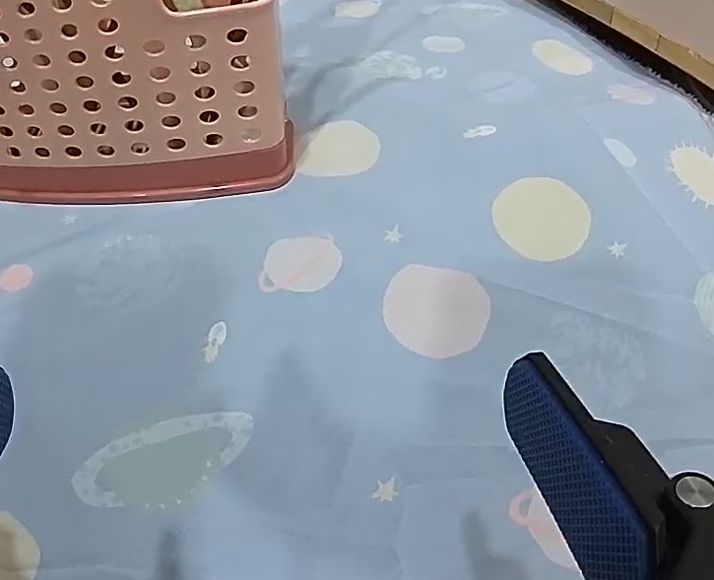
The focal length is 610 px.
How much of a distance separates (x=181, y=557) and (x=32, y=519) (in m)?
0.06

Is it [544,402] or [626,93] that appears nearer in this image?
[544,402]

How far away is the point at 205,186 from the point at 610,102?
0.27 meters

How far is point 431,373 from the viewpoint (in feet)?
0.82

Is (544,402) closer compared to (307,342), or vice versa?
(544,402)

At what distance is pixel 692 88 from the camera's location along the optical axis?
1.265ft

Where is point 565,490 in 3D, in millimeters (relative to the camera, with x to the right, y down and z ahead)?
(33, 32, 88)

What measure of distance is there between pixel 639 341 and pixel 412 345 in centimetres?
10.5

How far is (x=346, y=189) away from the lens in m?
0.32

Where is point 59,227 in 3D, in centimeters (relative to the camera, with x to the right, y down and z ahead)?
(-15.7, -3.0, 29.6)

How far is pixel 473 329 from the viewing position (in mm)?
263

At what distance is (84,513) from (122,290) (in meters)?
0.11

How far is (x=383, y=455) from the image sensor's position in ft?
0.75

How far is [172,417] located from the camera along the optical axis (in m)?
0.23

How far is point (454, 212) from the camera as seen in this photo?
1.005ft

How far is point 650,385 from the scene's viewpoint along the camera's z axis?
0.24 metres

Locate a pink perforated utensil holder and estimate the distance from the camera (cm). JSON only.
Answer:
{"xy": [98, 67], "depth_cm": 24.9}

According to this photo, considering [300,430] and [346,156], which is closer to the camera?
[300,430]
